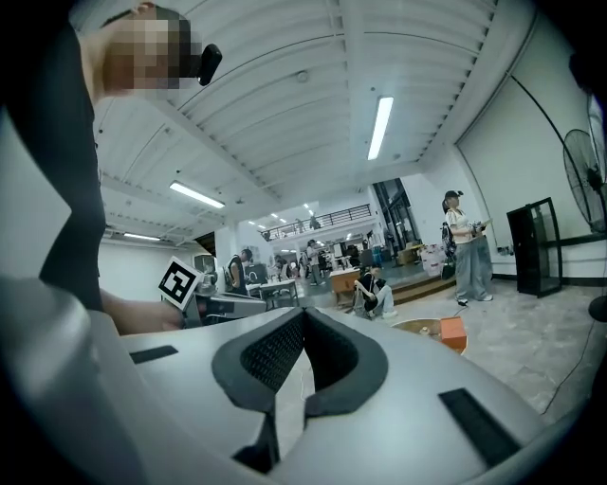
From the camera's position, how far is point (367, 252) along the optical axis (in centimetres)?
344.5

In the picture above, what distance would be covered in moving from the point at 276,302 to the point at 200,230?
11.035 feet

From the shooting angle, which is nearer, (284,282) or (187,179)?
(187,179)

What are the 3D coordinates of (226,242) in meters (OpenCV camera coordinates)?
(-2.360, 0.129, 4.000)

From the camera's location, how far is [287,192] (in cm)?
355.2

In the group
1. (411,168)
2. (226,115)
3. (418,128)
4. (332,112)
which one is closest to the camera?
(226,115)

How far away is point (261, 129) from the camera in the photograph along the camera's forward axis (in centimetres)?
159.1

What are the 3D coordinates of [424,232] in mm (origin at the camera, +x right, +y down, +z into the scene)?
(3511, -152, 3485)

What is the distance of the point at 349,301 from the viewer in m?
2.786

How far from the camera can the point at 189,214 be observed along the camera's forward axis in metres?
3.029

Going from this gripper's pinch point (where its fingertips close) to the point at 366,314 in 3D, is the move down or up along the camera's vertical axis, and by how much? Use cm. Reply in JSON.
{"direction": "down", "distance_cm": 117.2}

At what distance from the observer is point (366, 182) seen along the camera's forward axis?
3.192 metres

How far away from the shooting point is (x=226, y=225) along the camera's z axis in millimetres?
3977

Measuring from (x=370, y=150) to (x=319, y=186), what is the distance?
64.16 inches

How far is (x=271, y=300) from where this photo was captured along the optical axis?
133.26 inches

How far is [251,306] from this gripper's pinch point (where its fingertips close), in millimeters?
179

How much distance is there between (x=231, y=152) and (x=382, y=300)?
3.263m

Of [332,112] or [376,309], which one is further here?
[376,309]

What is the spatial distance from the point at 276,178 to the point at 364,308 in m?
2.901

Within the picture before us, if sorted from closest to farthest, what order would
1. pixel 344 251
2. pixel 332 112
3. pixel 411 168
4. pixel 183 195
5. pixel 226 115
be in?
1. pixel 226 115
2. pixel 332 112
3. pixel 183 195
4. pixel 411 168
5. pixel 344 251

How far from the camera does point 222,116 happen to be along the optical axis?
122.5 cm

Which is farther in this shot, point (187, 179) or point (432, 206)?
point (432, 206)

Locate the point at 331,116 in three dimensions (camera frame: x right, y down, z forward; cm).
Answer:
(36.3, -163.5, 158.1)

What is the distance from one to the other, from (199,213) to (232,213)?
3.131 feet

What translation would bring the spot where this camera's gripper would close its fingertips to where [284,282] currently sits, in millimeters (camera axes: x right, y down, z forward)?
(-450, 952, 2983)

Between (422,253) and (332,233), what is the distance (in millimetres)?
2937

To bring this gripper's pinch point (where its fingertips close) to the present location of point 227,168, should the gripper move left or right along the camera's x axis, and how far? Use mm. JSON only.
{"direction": "left", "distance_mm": 1311}
